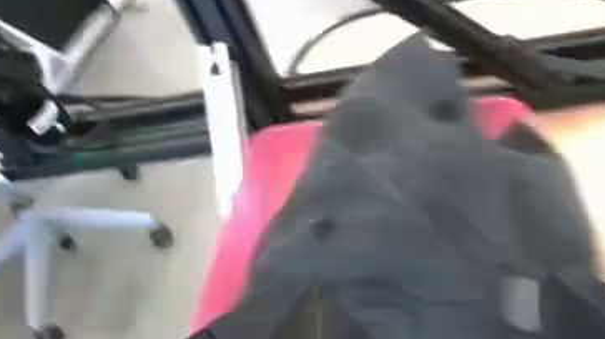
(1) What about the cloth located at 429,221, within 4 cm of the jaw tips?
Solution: No.
